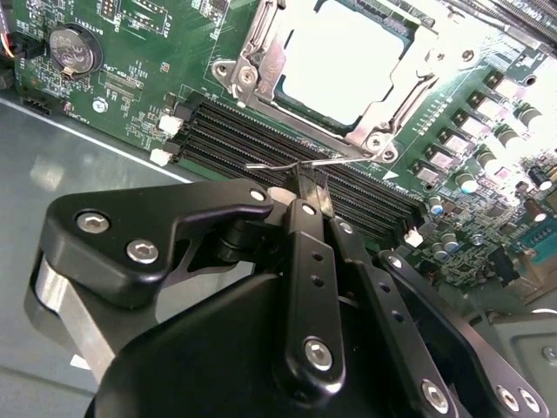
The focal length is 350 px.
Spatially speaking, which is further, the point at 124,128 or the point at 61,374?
the point at 124,128

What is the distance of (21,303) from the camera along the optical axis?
4.66 inches

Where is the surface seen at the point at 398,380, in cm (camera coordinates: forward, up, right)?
(6.8, -3.5, 2.4)

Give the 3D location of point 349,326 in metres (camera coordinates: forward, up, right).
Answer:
(0.087, -0.030, 0.018)

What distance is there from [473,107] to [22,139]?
0.706 feet

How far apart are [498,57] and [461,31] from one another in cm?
2.1

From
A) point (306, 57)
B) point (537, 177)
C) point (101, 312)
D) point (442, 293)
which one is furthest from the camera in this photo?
point (442, 293)

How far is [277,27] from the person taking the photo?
0.143 m

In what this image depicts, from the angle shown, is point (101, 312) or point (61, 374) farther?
point (61, 374)

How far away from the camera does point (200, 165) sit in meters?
0.195

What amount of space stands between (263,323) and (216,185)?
0.050 meters

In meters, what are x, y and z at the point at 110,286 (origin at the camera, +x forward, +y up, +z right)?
(0.069, -0.016, -0.034)

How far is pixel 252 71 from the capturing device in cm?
15.5

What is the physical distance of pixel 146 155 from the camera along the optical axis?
0.639 feet

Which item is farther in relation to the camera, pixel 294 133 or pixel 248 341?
pixel 294 133

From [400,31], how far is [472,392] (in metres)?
0.130

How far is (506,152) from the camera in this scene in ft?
0.561

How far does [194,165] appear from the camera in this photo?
0.640 ft

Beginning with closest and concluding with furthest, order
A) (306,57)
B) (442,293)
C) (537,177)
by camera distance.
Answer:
(306,57), (537,177), (442,293)

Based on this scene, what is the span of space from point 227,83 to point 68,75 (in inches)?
3.01

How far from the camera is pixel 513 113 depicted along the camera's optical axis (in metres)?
0.161

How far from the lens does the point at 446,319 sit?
10.1 cm

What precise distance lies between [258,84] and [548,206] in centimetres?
17.0
